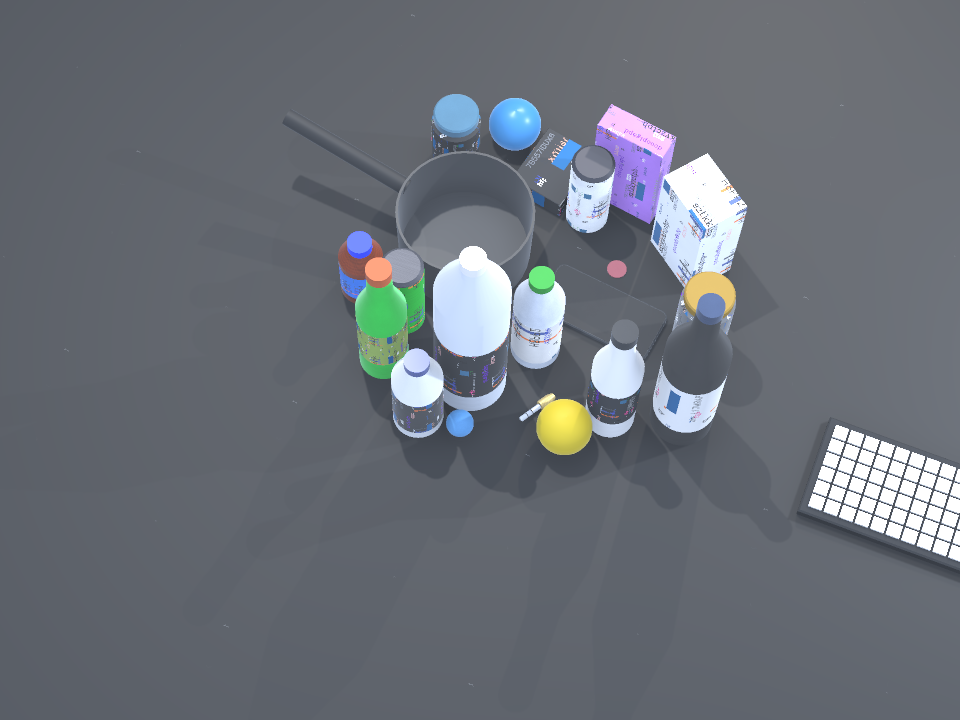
The jar at 455,125 is at a depth of 2.40 m.
Relative to the camera, the spot at pixel 332,193 sits at a depth of 2.49 m.
The range from the camera to the phone at 605,308 is 2.42 m.
In camera coordinates, the ball at 564,427 has a depth of 2.29 m.
